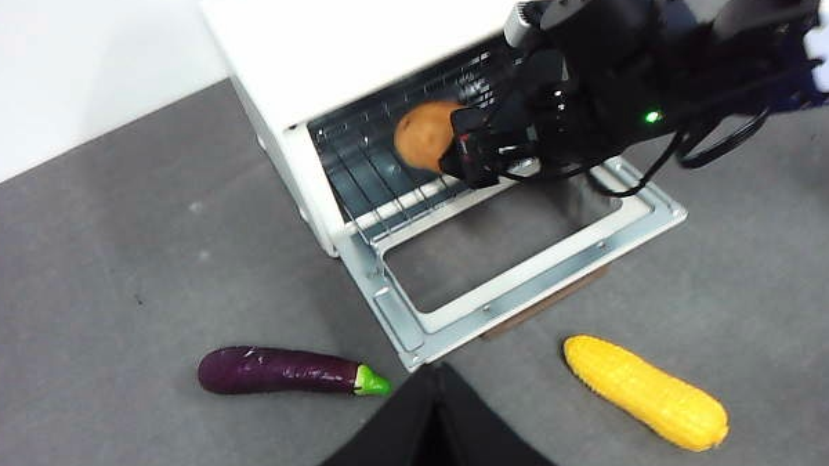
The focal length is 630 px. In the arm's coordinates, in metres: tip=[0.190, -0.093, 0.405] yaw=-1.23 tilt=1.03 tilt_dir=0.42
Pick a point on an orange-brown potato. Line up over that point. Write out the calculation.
Orange-brown potato: at (427, 136)
Where the gripper would land: below the picture
Offset right in the picture ~ -0.038 m
Offset up in the picture ~ 0.358 m
Picture right, in the arm's axes = (cos(yaw), sin(yaw)) = (cos(-1.23), sin(-1.23)) = (0.334, -0.942)
Picture up, in the arm's axes = (-sin(yaw), cos(yaw)) = (0.942, 0.334)
Move = offset right * picture right + offset up * picture up = -0.038 * (0.334, -0.942) + 0.358 * (0.942, 0.334) = (0.325, 0.155) m
Goal = tip + move = (0.190, -0.093) + (0.325, 0.155) = (0.515, 0.062) m
Distance to move = sqrt(0.325**2 + 0.155**2) = 0.360 m
Lined up to begin with (within 0.02 m)? 0.360 >= 0.02, so no
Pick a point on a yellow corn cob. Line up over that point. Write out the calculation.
Yellow corn cob: at (645, 393)
Where the gripper would land: below the picture
Offset right in the picture ~ 0.118 m
Offset up in the picture ~ 0.167 m
Picture right, in the arm's axes = (cos(yaw), sin(yaw)) = (cos(-1.23), sin(-1.23)) = (0.334, -0.942)
Picture up, in the arm's axes = (-sin(yaw), cos(yaw)) = (0.942, 0.334)
Move = offset right * picture right + offset up * picture up = 0.118 * (0.334, -0.942) + 0.167 * (0.942, 0.334) = (0.197, -0.055) m
Goal = tip + move = (0.190, -0.093) + (0.197, -0.055) = (0.387, -0.148) m
Distance to move = sqrt(0.197**2 + (-0.055)**2) = 0.205 m
Lined up to begin with (within 0.02 m)? 0.205 >= 0.02, so no
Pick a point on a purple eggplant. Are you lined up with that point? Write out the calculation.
Purple eggplant: at (281, 369)
Where the gripper would land: below the picture
Offset right in the picture ~ -0.179 m
Offset up in the picture ~ 0.207 m
Picture right, in the arm's axes = (cos(yaw), sin(yaw)) = (cos(-1.23), sin(-1.23)) = (0.334, -0.942)
Picture up, in the arm's axes = (-sin(yaw), cos(yaw)) = (0.942, 0.334)
Move = offset right * picture right + offset up * picture up = -0.179 * (0.334, -0.942) + 0.207 * (0.942, 0.334) = (0.135, 0.238) m
Goal = tip + move = (0.190, -0.093) + (0.135, 0.238) = (0.325, 0.145) m
Distance to move = sqrt(0.135**2 + 0.238**2) = 0.274 m
Lined up (within 0.02 m)? 0.274 >= 0.02, so no
